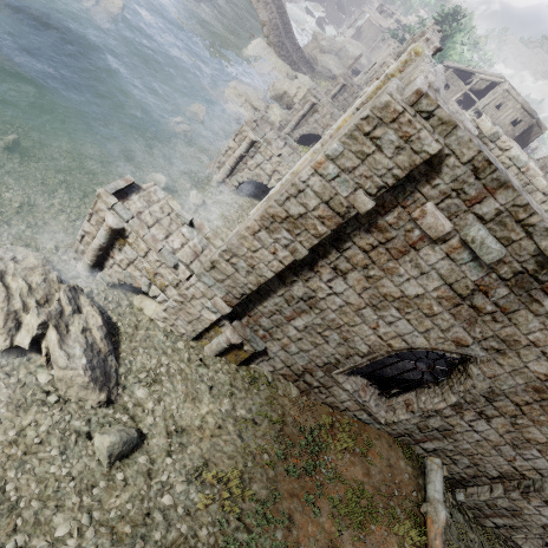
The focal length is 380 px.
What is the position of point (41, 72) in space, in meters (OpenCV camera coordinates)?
(-11.12, -9.65, 17.09)

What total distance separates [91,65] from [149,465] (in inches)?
819

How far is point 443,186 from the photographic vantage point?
6.89m

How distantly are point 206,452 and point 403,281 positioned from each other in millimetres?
6067

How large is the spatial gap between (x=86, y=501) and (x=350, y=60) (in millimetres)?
58075

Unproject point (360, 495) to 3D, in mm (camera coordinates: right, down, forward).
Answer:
(2048, 5283, 9425)

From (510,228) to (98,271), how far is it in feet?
35.0

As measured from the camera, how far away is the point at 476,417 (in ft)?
31.3

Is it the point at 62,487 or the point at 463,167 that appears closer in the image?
the point at 463,167

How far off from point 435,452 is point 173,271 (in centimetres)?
873

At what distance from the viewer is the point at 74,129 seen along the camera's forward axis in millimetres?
16038

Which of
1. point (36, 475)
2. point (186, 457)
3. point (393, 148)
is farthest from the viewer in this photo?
point (186, 457)

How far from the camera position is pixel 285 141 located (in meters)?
18.6

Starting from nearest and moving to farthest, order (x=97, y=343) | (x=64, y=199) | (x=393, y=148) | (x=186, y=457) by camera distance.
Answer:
(x=393, y=148) < (x=186, y=457) < (x=97, y=343) < (x=64, y=199)

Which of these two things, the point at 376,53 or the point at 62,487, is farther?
the point at 376,53

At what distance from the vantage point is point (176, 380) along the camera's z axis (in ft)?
33.5

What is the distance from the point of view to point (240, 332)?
10.5 meters

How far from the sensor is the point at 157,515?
310 inches

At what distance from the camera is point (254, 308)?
10.1 meters

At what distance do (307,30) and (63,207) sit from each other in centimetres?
6765

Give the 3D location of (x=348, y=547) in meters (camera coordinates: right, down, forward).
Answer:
(1.59, 5.89, 8.53)

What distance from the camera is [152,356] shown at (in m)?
10.5
